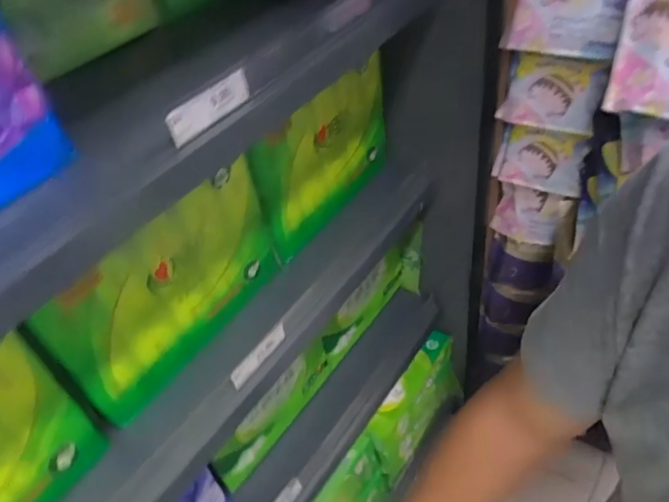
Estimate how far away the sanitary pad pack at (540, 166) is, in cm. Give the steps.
Edges: (499, 150), (581, 167)
Real size: about 14.1 cm
Size in the image = sqrt((581 - 499)^2 + (167 - 150)^2) = 84 px
Focal length: about 520 px
Depth = focal length * real size / size in the image = 520 * 14.1 / 84 = 87.3 cm
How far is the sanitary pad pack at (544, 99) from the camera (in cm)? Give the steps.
Edges: (509, 85), (601, 99)
Real size: about 14.2 cm
Size in the image = sqrt((601 - 509)^2 + (99 - 85)^2) = 93 px
Depth = focal length * real size / size in the image = 520 * 14.2 / 93 = 79.4 cm
